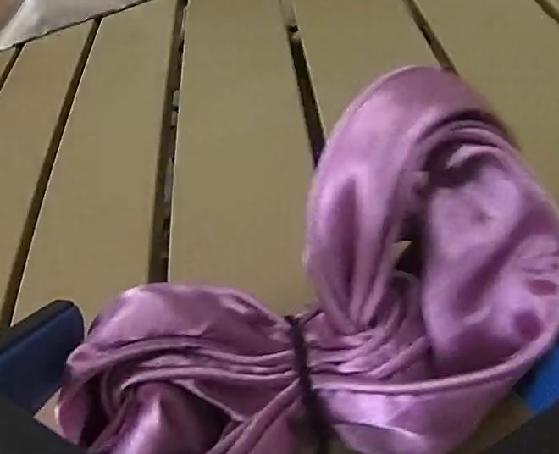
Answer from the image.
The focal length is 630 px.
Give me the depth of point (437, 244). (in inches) Approximately 4.6 in.
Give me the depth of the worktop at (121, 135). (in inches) Approximately 10.8 in.
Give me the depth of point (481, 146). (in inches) Approximately 4.3 in.
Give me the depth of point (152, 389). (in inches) Approximately 4.9 in.
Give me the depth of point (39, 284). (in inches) Approximately 8.7 in.
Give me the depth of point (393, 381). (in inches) Approximately 4.8 in.
